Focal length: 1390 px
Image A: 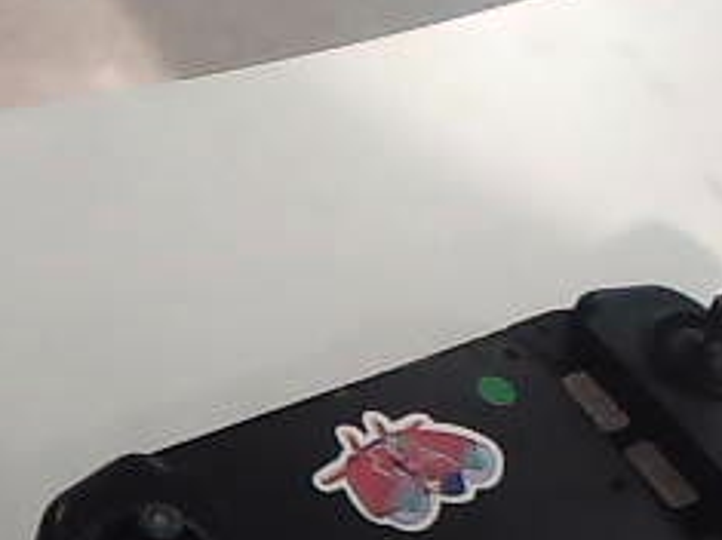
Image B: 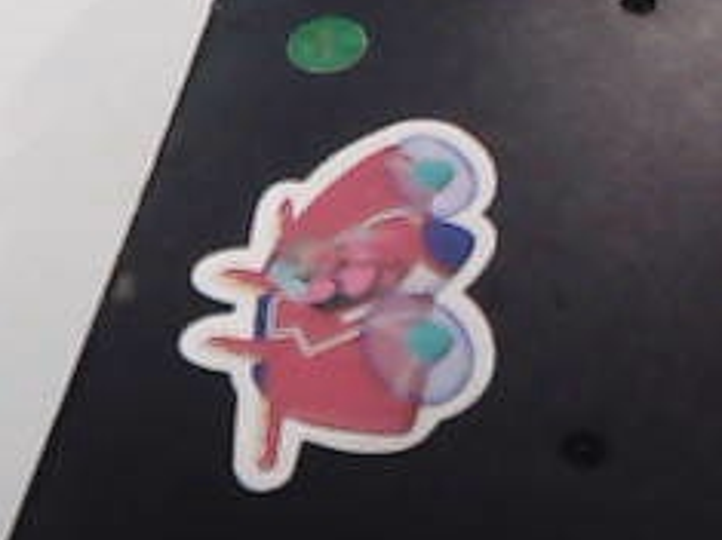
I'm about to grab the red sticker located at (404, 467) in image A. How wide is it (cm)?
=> 3.7 centimeters
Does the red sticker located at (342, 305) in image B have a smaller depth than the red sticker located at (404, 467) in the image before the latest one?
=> yes
